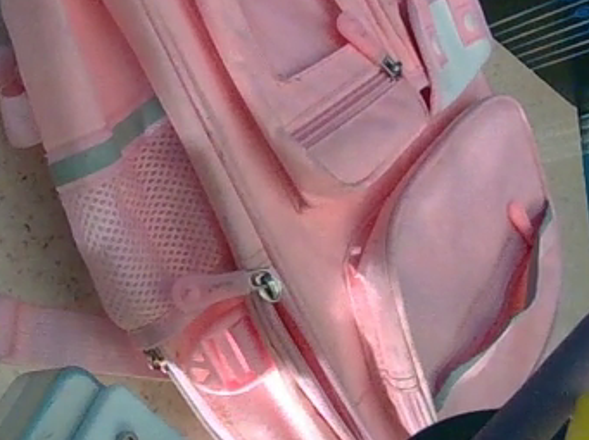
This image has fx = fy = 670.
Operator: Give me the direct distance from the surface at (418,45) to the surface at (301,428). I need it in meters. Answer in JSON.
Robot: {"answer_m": 0.209}
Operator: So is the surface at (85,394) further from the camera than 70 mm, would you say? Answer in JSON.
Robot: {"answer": true}
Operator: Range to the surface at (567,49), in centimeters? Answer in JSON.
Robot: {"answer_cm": 74.3}
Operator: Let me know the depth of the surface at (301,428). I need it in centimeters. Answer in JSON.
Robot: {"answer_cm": 29.9}
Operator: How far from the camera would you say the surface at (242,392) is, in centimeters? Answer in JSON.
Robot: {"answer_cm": 29.2}
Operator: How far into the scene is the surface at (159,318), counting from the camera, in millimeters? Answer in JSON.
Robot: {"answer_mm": 263}
